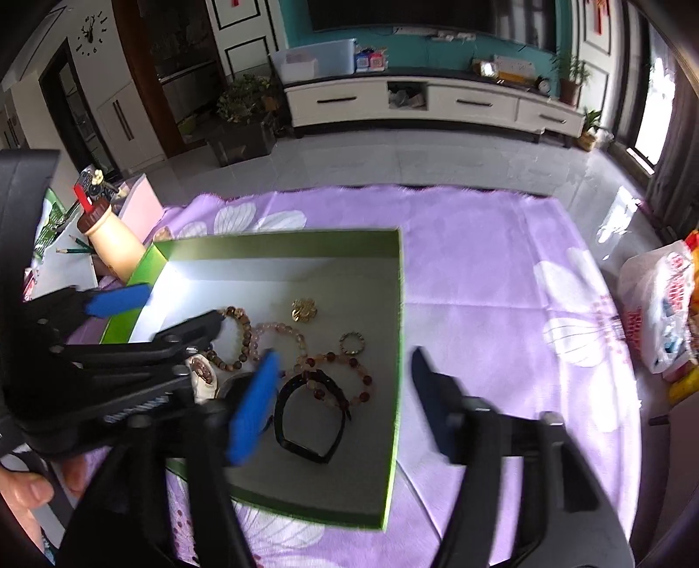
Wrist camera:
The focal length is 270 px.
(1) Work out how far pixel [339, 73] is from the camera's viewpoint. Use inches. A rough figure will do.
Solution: 47 inches
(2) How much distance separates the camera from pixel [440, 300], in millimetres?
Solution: 245 millimetres
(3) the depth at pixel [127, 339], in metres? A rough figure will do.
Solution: 0.21 metres
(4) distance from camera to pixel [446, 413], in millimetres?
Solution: 72 millimetres
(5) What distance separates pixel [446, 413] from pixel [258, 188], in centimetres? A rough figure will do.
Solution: 138 centimetres
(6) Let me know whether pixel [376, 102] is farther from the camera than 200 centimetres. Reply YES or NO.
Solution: NO
